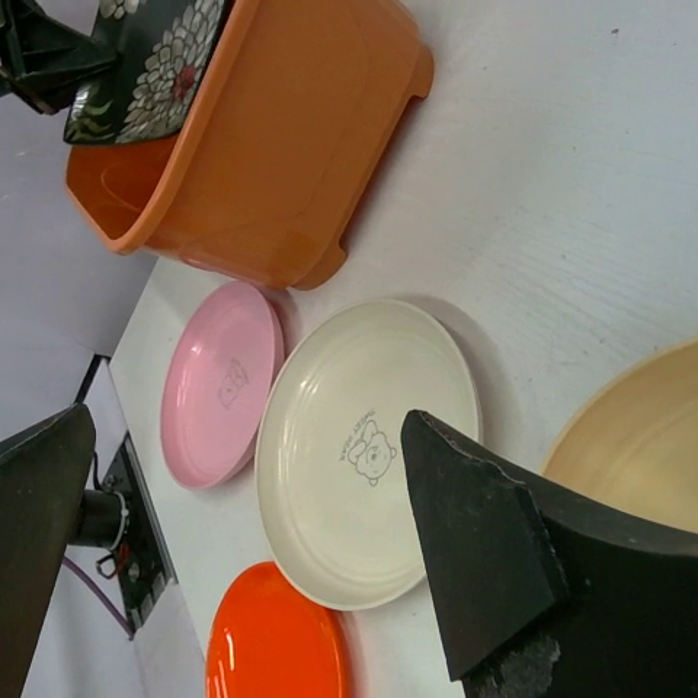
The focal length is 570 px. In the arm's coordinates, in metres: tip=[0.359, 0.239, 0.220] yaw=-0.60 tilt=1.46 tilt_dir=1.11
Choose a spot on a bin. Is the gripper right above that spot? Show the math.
Bin: at (285, 144)
Spot straight below the gripper: (599, 524)
Gap right in the picture ≈ -0.093 m
Gap up in the picture ≈ 0.254 m
Picture right, in the arm's axes = (cos(yaw), sin(yaw)) = (cos(-0.60), sin(-0.60)) = (0.825, -0.565)
Picture up, in the arm's axes = (-sin(yaw), cos(yaw)) = (0.565, 0.825)
Move = gap right × picture right + gap up × picture up = -0.093 × (0.825, -0.565) + 0.254 × (0.565, 0.825) = (0.067, 0.262) m
Goal = tip + move = (0.359, 0.239) + (0.067, 0.262) = (0.426, 0.501) m
Distance to move = √(0.067² + 0.262²) = 0.270 m
Lined up (within 0.02 m)? 0.270 ≥ 0.02, so no
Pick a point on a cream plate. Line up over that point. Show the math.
Cream plate: at (365, 451)
Spot straight below the gripper: (599, 524)
Gap right in the picture ≈ -0.137 m
Gap up in the picture ≈ 0.072 m
Picture right, in the arm's axes = (cos(yaw), sin(yaw)) = (cos(-0.60), sin(-0.60)) = (0.825, -0.565)
Picture up, in the arm's axes = (-sin(yaw), cos(yaw)) = (0.565, 0.825)
Move = gap right × picture right + gap up × picture up = -0.137 × (0.825, -0.565) + 0.072 × (0.565, 0.825) = (-0.072, 0.137) m
Goal = tip + move = (0.359, 0.239) + (-0.072, 0.137) = (0.287, 0.376) m
Distance to move = √((-0.072)² + 0.137²) = 0.155 m
Lined up already (within 0.02 m)? 0.155 ≥ 0.02, so no
